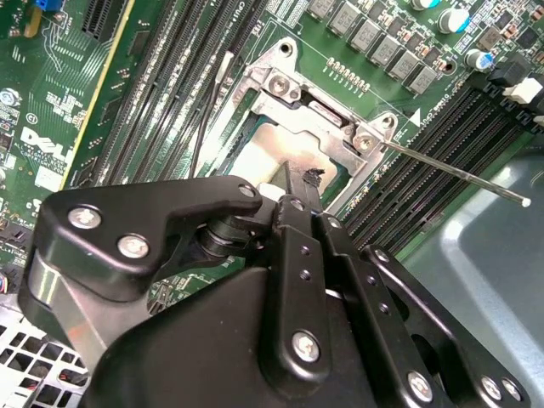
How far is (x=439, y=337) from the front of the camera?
9.6 centimetres

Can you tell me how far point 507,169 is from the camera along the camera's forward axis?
0.17 metres

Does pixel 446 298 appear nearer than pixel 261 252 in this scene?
No

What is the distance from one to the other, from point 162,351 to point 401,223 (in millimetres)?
151

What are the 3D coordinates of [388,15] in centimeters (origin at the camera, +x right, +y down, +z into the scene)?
(4.7, -7.4, 13.2)

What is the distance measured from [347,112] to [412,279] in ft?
0.24

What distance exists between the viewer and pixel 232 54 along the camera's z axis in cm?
13.9

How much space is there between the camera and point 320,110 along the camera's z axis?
146 millimetres

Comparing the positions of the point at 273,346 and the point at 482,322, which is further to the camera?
the point at 482,322

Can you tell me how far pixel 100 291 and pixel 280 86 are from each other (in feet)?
0.35

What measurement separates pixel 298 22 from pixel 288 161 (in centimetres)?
5.7

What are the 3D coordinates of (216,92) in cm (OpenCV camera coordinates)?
(-2.4, -4.8, 14.6)

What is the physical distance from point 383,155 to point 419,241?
59mm

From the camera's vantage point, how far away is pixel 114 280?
64 mm

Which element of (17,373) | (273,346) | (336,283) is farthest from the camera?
(17,373)

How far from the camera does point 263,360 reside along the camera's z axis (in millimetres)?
62

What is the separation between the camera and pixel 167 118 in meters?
0.15

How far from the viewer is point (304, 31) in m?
0.14

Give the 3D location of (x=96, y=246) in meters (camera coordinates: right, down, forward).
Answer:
(-0.033, 0.008, 0.064)

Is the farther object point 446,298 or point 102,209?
point 446,298

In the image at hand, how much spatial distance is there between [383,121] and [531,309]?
95 mm

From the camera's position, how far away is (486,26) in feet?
0.44

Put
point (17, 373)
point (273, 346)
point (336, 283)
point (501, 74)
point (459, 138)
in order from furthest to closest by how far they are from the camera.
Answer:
point (17, 373) > point (459, 138) > point (501, 74) > point (336, 283) > point (273, 346)
